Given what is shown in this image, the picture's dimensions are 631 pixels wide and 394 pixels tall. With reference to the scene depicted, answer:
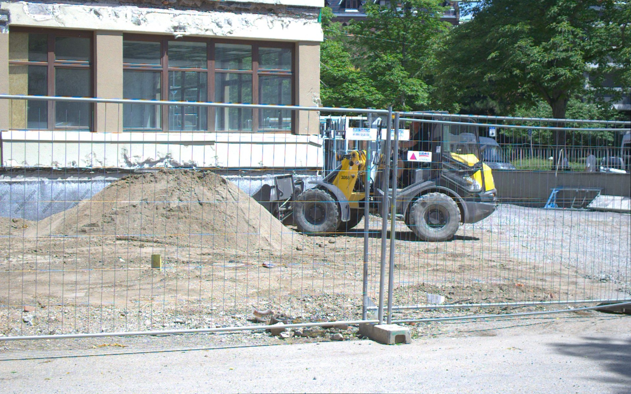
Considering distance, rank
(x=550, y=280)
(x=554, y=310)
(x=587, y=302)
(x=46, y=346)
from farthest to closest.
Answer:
1. (x=550, y=280)
2. (x=587, y=302)
3. (x=554, y=310)
4. (x=46, y=346)

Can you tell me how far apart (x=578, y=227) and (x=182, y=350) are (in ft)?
58.8

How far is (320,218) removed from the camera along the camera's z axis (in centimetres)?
2164

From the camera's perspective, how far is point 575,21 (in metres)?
39.5

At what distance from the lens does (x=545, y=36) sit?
40.4 m

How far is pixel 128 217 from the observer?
19.3 meters

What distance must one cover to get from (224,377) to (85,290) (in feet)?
17.4

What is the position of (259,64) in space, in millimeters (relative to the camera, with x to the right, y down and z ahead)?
(-1461, -3481, 30588)

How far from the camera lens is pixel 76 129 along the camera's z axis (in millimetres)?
28387

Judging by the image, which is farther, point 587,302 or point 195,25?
point 195,25

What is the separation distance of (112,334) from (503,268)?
8131mm

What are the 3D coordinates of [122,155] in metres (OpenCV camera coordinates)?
(-4.87, -0.95, 28.67)

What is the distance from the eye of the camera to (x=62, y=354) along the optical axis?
8995 mm

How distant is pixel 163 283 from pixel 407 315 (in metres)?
3.66

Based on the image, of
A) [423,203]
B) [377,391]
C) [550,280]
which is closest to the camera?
[377,391]

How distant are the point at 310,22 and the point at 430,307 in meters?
20.1

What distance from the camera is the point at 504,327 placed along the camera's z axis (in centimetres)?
1074

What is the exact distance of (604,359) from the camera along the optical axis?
29.9 ft

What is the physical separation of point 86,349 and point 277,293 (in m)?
4.05

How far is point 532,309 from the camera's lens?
1100cm

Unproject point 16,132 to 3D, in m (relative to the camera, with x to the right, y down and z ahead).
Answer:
(-7.22, -1.46, 27.35)

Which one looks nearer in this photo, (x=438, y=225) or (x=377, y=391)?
(x=377, y=391)
